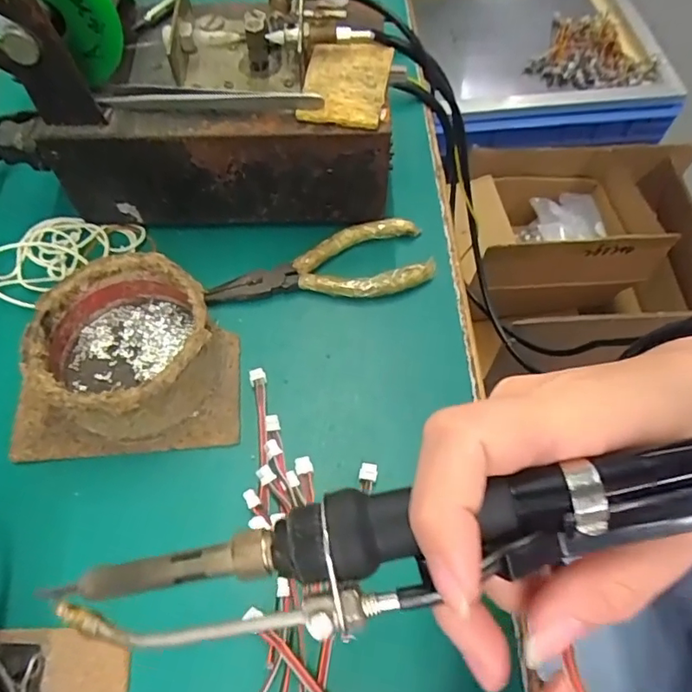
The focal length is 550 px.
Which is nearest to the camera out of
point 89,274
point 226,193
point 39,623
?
point 39,623

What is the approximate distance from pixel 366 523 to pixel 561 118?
3.290ft

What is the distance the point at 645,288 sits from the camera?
0.855 meters

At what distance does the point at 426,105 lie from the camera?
0.394 m

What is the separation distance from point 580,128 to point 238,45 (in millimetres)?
840

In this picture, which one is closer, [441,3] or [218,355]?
[218,355]

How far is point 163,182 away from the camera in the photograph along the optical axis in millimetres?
304

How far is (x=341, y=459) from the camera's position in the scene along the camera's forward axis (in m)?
0.267

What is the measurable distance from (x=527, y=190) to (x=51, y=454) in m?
0.862

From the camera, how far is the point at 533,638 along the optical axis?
140 millimetres

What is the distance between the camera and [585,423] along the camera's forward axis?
0.457 ft

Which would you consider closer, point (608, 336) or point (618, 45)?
point (608, 336)

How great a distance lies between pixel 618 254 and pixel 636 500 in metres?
0.769

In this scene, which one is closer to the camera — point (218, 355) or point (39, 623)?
point (39, 623)

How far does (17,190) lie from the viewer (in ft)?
1.184

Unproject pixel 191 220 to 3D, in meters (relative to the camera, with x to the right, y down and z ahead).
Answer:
(-0.091, -0.073, 0.331)

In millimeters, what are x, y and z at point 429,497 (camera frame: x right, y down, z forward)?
(19, 34, 123)

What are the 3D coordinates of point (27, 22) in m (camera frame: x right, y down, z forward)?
(-0.133, -0.134, 0.236)

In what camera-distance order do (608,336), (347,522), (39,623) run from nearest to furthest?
(347,522), (39,623), (608,336)

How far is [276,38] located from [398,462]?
0.737 feet

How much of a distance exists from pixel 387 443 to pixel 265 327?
0.093 m

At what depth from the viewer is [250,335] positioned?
30.1 cm

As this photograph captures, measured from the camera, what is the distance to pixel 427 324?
0.311 metres
